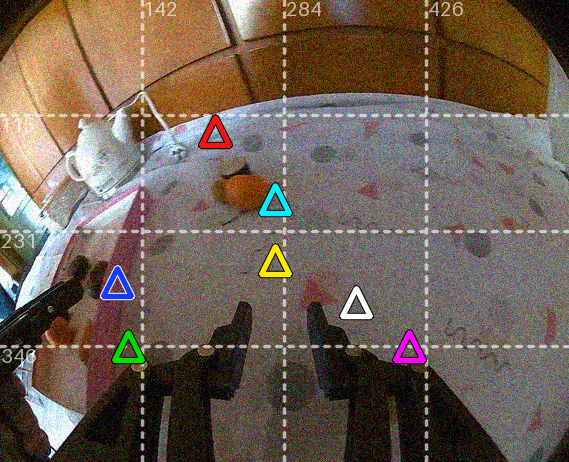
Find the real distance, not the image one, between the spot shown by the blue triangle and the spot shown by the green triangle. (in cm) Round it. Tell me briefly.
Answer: Estimated: 7cm.
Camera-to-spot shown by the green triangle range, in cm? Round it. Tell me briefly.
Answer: The depth is 14cm.
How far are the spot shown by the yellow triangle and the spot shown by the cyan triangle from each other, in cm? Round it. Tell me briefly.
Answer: My estimate is 8cm.
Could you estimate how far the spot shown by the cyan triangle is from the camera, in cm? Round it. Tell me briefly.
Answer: 23cm or so.
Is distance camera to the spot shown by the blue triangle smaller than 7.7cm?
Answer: No
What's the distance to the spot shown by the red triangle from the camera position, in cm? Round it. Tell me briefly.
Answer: 41cm.
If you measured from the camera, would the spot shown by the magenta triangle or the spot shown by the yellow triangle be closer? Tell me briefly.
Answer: Should be the spot shown by the magenta triangle.
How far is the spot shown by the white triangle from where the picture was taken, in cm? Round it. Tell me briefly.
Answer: Close to 14cm.
